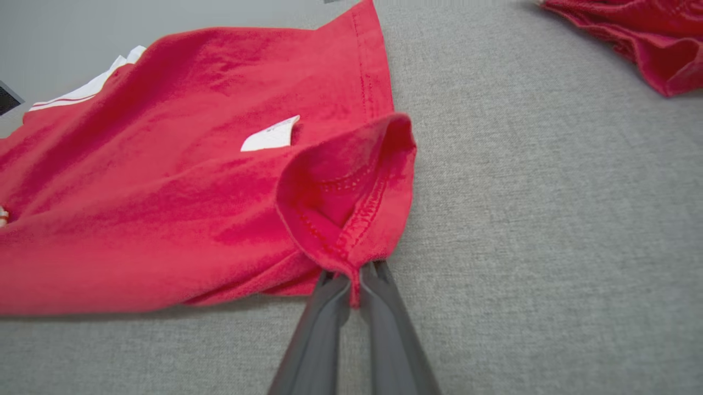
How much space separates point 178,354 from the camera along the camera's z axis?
112 millimetres

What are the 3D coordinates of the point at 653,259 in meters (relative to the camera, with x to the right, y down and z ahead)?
(0.108, 0.014, 0.091)

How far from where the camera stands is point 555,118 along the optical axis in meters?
0.134

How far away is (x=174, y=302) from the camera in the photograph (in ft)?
0.392

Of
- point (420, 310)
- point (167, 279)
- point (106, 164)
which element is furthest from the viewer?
point (106, 164)

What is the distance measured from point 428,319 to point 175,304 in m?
0.110

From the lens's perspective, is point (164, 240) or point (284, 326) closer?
point (284, 326)

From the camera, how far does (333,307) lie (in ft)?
0.236

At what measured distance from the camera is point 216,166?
13.7cm

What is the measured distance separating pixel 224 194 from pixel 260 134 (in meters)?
0.042

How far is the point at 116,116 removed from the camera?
0.631 feet

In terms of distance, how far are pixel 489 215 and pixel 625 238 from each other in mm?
48

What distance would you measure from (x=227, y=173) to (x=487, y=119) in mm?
136

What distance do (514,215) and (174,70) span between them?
24.6cm

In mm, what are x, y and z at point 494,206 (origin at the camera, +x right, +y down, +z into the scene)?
(61, -6, 115)

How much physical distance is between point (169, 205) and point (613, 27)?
0.889 ft

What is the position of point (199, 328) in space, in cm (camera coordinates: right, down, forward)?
(-6.6, 4.8, 11.7)

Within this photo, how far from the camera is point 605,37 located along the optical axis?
15.6 centimetres

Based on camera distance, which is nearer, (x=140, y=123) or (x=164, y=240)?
(x=164, y=240)

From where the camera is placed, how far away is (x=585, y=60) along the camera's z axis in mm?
154

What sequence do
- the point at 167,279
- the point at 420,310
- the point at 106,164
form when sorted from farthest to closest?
the point at 106,164
the point at 167,279
the point at 420,310

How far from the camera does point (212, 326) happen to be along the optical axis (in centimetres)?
11.6

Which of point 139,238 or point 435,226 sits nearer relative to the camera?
point 435,226
